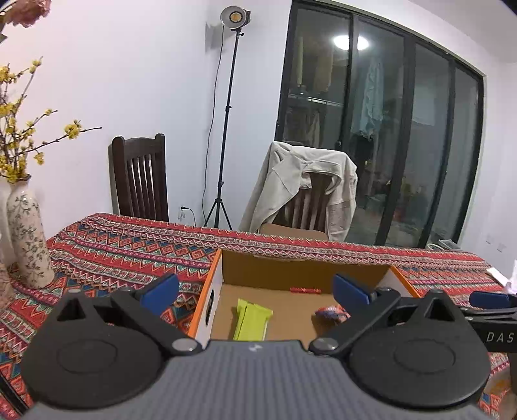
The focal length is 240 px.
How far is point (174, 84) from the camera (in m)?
1.06
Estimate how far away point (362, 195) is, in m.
2.22
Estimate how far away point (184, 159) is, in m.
1.39
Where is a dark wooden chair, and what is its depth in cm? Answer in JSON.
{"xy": [140, 181], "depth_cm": 86.8}
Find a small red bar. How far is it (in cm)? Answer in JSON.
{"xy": [305, 290], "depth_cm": 41.6}
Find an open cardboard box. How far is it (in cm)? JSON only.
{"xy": [303, 269], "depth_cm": 40.7}
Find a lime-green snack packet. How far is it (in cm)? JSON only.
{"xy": [250, 323], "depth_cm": 30.7}
